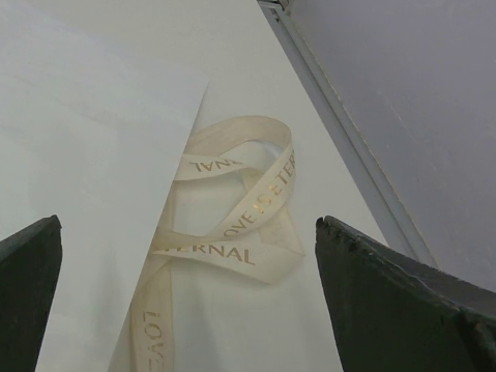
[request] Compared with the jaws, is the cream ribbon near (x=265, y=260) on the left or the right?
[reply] Right.
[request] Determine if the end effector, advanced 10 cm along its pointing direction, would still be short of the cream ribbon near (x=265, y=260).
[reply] No.
